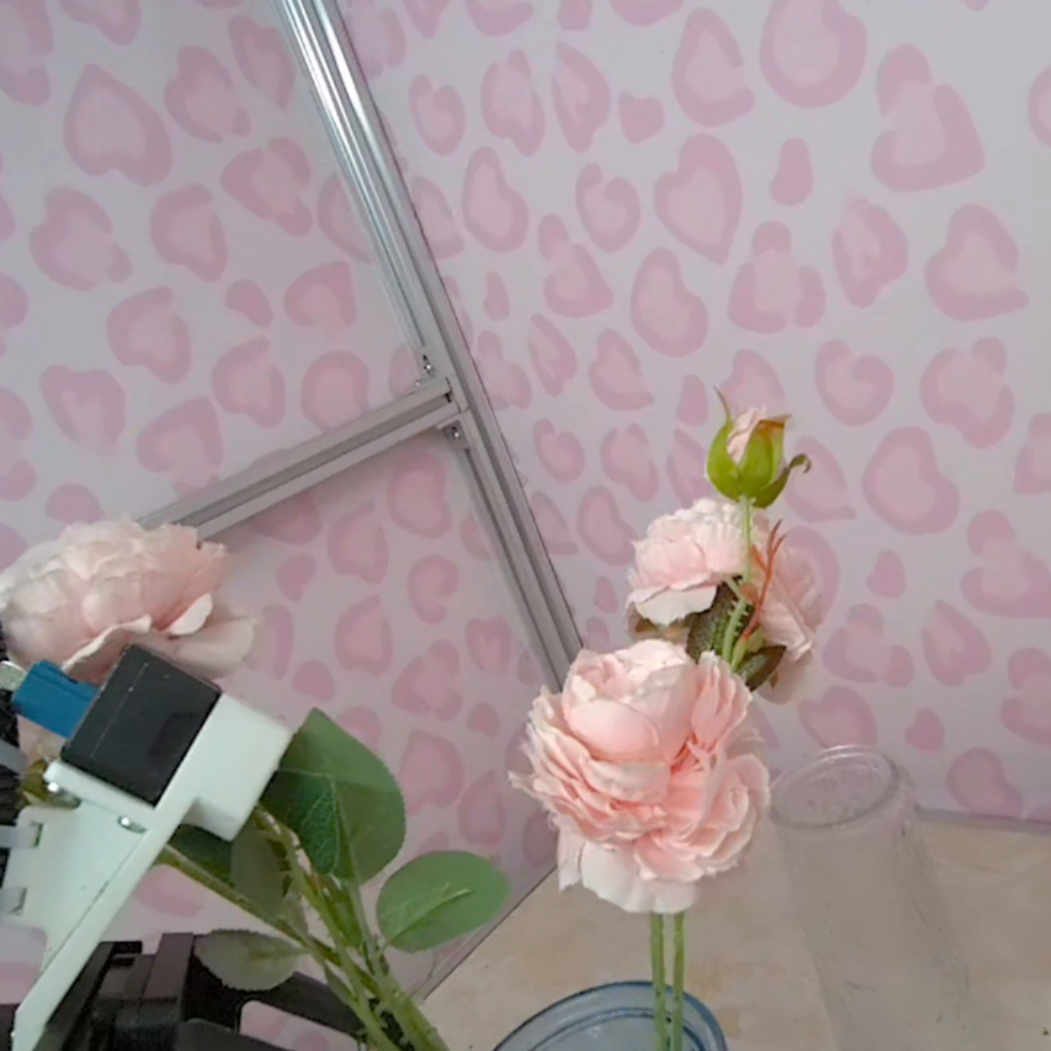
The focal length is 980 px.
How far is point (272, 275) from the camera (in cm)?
78.4
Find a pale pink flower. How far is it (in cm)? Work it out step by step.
Pixel: (645, 773)
Endpoints: (525, 739), (763, 811)
Apparent span = √((763 − 525)² + (811 − 739)²) = 249 px
Physical span ≈ 6.8 cm
Depth = focal length × physical span / apparent span = 980 × 6.8 / 249 = 26.8 cm
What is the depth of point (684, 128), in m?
0.66
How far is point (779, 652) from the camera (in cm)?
32.9
